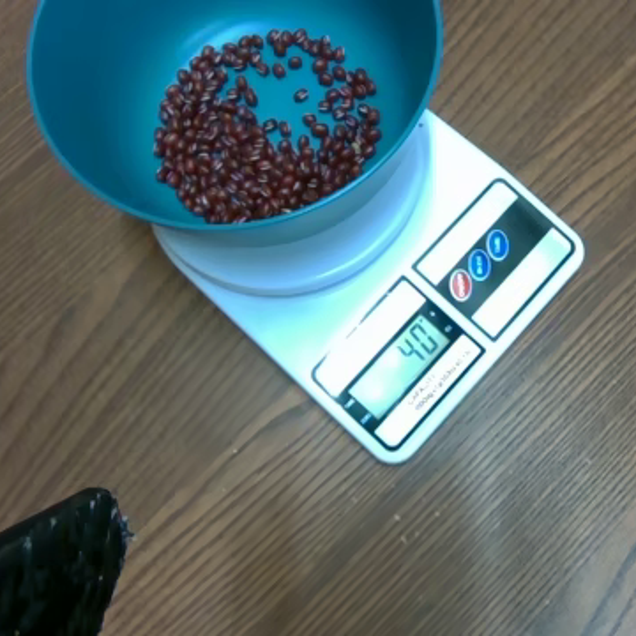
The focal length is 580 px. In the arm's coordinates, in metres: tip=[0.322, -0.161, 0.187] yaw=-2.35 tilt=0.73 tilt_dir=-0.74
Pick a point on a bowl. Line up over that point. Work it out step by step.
Bowl: pixel (112, 46)
Spot straight below the gripper: (414, 494)
Gap right in the picture ≈ -0.142 m
Gap up in the picture ≈ 0.199 m
Picture right, in the arm's axes = (cos(yaw), sin(yaw)) = (cos(-2.35), sin(-2.35)) = (-0.703, -0.711)
Picture up, in the arm's axes = (-sin(yaw), cos(yaw)) = (0.711, -0.703)
Move = gap right × picture right + gap up × picture up = -0.142 × (-0.703, -0.711) + 0.199 × (0.711, -0.703) = (0.241, -0.039) m
New position = tip + move = (0.322, -0.161) + (0.241, -0.039) = (0.563, -0.200) m
Distance to move = √(0.241² + (-0.039)²) = 0.244 m
Lined up to begin with (within 0.02 m)? 0.244 ≥ 0.02, so no
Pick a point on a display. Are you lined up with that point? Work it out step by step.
Display: pixel (410, 354)
Spot straight below the gripper: (414, 494)
Gap right in the picture ≈ -0.002 m
Gap up in the picture ≈ 0.065 m
Picture right, in the arm's axes = (cos(yaw), sin(yaw)) = (cos(-2.35), sin(-2.35)) = (-0.703, -0.711)
Picture up, in the arm's axes = (-sin(yaw), cos(yaw)) = (0.711, -0.703)
Move = gap right × picture right + gap up × picture up = -0.002 × (-0.703, -0.711) + 0.065 × (0.711, -0.703) = (0.048, -0.044) m
New position = tip + move = (0.322, -0.161) + (0.048, -0.044) = (0.370, -0.205) m
Distance to move = √(0.048² + (-0.044)²) = 0.065 m
Lined up (within 0.02 m)? 0.065 ≥ 0.02, so no
